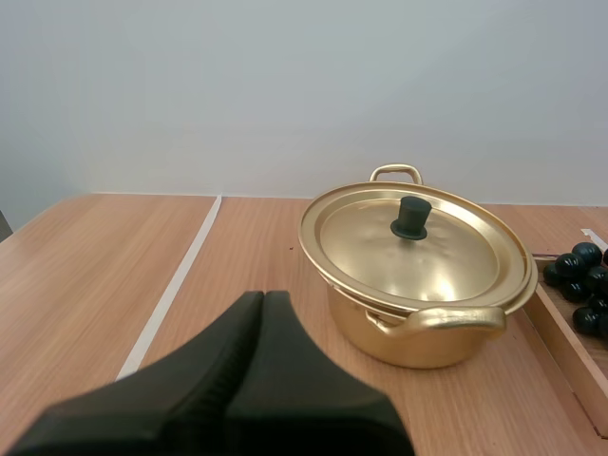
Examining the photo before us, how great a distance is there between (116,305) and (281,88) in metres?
0.284

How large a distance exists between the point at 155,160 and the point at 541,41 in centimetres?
46.7

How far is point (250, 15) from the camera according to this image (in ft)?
1.254

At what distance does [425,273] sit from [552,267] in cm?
15.9

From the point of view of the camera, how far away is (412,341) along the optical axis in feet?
0.775

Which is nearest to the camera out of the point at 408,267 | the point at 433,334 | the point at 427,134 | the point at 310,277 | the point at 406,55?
the point at 433,334

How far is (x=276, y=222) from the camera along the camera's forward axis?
0.444 m

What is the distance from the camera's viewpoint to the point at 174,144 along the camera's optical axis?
46.5cm

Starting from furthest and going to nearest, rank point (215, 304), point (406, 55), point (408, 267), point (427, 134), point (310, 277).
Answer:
1. point (427, 134)
2. point (406, 55)
3. point (310, 277)
4. point (215, 304)
5. point (408, 267)

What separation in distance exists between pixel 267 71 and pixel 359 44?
0.105 m

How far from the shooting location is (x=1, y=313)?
312 mm

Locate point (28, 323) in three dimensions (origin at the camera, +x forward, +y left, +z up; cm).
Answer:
(30.2, 23.3, -8.0)

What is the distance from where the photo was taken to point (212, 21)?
38.6 centimetres

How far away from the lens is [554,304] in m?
0.314

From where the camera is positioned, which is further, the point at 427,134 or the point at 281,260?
the point at 427,134

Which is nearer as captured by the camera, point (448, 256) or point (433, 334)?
point (433, 334)

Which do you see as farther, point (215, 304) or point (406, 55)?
point (406, 55)

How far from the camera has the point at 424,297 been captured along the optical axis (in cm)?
22.9

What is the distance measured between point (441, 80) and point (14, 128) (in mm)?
524

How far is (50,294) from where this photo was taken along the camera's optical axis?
1.091 ft

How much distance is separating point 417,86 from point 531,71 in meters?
0.123

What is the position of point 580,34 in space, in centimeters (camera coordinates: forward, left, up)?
(37.9, -27.9, 19.9)

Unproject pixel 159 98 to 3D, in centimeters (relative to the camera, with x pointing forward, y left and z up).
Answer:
(43.4, 17.9, 15.2)
